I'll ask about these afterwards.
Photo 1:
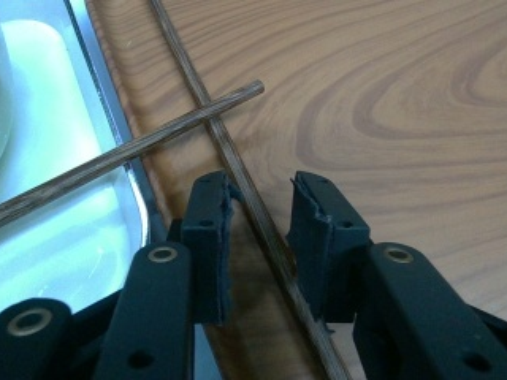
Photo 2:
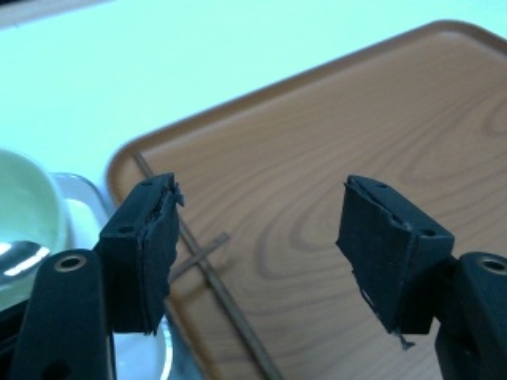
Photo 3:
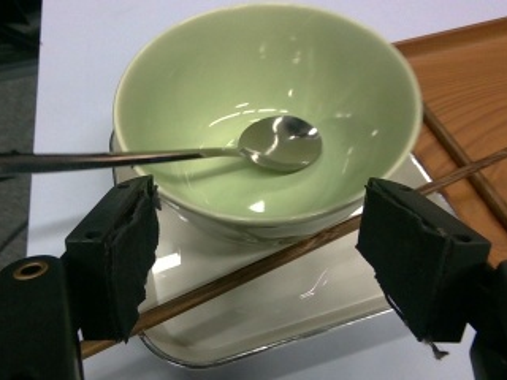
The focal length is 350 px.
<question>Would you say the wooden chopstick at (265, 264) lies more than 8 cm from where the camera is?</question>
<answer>Yes.</answer>
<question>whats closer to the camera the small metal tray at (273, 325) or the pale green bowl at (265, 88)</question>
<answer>small metal tray</answer>
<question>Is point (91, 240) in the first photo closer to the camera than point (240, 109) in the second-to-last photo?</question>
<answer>Yes.</answer>
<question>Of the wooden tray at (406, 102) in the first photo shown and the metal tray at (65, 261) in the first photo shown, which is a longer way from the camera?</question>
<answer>wooden tray</answer>
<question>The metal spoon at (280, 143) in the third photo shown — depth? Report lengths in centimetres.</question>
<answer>17.8</answer>
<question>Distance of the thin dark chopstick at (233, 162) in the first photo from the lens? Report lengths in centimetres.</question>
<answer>12.1</answer>
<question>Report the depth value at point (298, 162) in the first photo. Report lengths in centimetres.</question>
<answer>12.5</answer>
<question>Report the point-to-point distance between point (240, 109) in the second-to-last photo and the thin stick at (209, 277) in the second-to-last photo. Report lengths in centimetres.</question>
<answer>13.8</answer>
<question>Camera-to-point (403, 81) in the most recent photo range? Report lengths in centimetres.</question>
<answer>14.4</answer>
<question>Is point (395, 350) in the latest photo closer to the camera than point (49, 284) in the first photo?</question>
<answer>No.</answer>
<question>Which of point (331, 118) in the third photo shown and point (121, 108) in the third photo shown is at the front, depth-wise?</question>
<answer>point (121, 108) in the third photo shown</answer>
